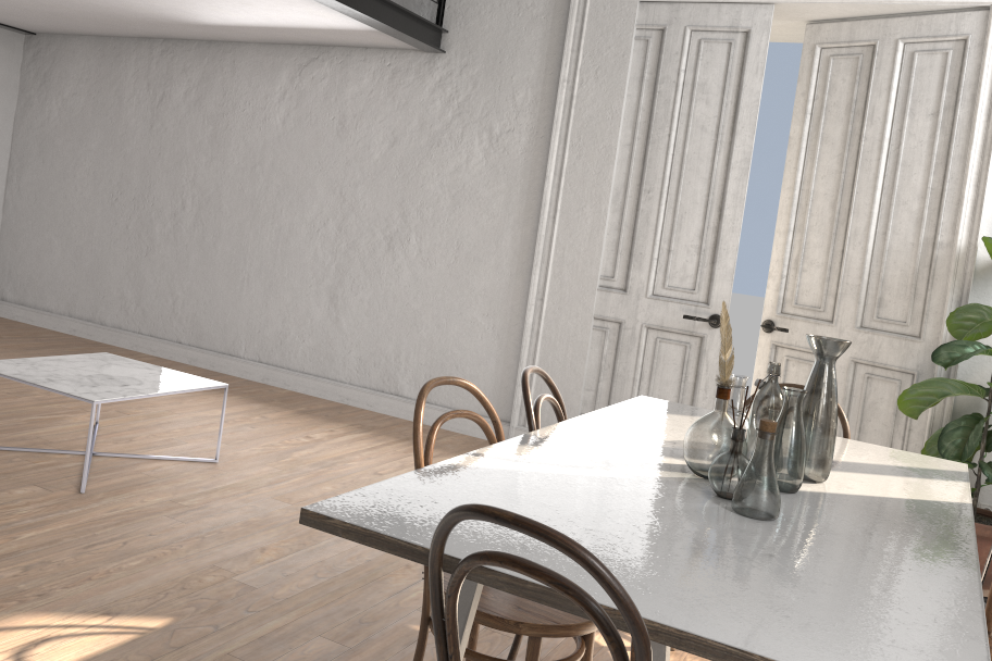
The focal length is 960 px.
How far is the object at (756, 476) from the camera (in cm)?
213.4
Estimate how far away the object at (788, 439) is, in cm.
241.9
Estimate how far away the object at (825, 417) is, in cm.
258.6
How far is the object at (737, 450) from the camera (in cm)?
225.7
